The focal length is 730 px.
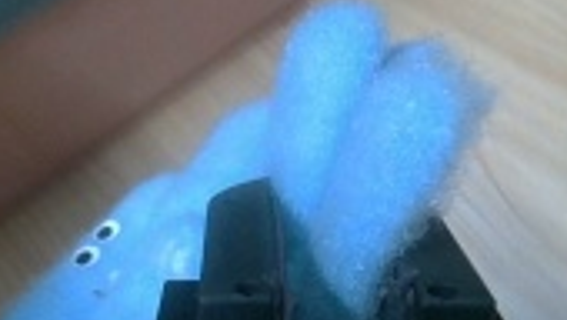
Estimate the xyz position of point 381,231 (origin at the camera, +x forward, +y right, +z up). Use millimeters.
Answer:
(92, 12, -9)

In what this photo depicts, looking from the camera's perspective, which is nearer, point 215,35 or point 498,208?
point 498,208

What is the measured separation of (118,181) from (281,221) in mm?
192

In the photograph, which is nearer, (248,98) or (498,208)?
(498,208)

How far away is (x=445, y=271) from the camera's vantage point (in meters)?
0.083

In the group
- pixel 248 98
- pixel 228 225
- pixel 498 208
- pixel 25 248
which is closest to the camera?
pixel 228 225

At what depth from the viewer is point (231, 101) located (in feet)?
0.957

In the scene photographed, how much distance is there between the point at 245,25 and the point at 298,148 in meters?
0.207

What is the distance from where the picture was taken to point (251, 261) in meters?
0.081

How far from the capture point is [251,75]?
0.981 feet

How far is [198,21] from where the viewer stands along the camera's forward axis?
11.19 inches

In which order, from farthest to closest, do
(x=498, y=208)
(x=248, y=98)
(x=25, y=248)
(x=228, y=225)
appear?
(x=248, y=98) → (x=25, y=248) → (x=498, y=208) → (x=228, y=225)

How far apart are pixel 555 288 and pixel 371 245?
14.6 cm

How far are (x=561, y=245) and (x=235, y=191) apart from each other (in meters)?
0.155

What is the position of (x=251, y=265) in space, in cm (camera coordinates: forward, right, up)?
(8.1, -0.4, -1.2)

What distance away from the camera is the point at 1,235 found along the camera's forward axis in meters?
0.274

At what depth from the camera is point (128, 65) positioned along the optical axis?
275 millimetres

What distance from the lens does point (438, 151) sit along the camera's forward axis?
9.6cm

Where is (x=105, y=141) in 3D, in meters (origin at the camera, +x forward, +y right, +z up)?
(0.292, -0.073, 0.007)

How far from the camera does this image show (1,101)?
0.247m

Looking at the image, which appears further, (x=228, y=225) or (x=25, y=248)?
(x=25, y=248)

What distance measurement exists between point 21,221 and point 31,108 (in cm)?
4.8
